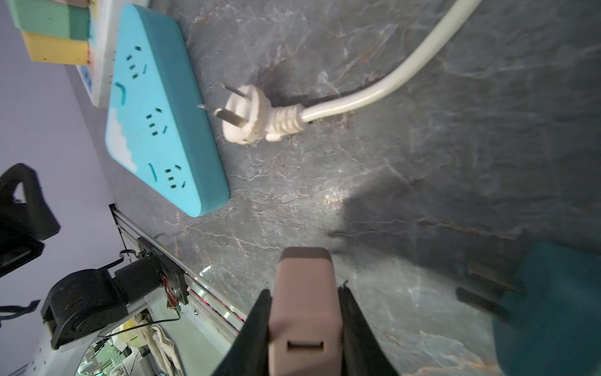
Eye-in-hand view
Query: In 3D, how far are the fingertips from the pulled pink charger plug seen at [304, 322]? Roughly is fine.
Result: 0.03 m away.
